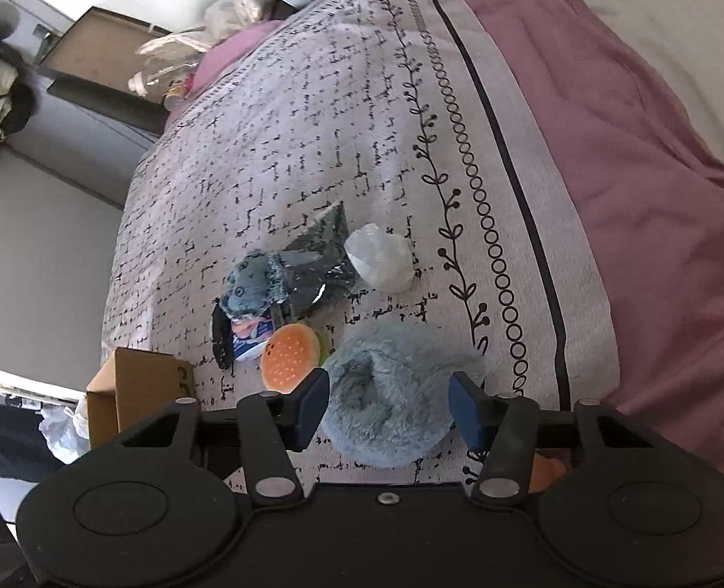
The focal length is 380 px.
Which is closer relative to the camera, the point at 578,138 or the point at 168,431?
the point at 168,431

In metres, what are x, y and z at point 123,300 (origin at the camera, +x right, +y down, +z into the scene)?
(-0.433, 0.014, 0.596)

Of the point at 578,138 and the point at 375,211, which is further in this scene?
the point at 375,211

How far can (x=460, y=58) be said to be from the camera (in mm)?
301

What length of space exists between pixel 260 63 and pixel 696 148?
596 mm

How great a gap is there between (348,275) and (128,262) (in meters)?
0.556

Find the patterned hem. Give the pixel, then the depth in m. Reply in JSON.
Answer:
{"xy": [495, 234], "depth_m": 0.245}

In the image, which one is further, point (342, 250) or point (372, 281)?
point (342, 250)

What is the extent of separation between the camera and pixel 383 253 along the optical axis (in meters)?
0.245

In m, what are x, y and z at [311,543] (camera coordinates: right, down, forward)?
(-0.008, 0.036, 0.046)

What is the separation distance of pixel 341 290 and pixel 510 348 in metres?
0.129

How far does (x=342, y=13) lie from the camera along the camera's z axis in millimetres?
437

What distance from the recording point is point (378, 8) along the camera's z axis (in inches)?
15.82

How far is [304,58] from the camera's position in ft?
1.472

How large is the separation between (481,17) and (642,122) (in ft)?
0.751

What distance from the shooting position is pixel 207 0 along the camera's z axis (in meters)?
0.827

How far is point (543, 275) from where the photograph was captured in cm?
21.9

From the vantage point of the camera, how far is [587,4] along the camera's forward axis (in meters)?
0.237

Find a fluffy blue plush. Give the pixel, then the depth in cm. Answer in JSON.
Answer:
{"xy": [392, 393], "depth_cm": 18.7}
